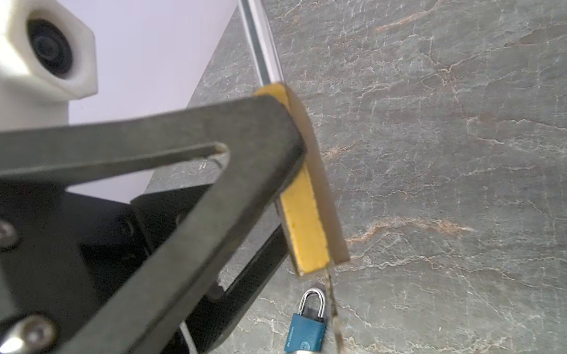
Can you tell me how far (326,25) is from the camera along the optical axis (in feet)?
1.642

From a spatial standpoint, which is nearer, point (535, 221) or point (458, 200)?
point (535, 221)

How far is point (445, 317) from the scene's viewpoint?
0.234 metres

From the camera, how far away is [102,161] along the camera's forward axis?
80 mm

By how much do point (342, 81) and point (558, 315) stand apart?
1.101 feet

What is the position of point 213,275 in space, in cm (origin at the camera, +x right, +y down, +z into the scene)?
(-1.5, 2.1, 7.7)

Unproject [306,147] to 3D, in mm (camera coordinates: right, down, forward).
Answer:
(6, -7, 81)

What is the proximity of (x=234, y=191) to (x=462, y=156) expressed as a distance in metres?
0.269

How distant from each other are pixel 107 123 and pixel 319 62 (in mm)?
429

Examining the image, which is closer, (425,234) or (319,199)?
(319,199)

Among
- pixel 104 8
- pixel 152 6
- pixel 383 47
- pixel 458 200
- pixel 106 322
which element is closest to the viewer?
pixel 106 322

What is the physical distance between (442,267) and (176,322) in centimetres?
24.0

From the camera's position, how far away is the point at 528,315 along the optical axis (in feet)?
0.647

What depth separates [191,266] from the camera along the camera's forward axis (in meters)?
0.072

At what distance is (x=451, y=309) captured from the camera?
23.3 centimetres

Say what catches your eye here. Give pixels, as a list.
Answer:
- key [337, 320]

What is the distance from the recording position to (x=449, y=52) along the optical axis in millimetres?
330

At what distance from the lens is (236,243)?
7.6cm
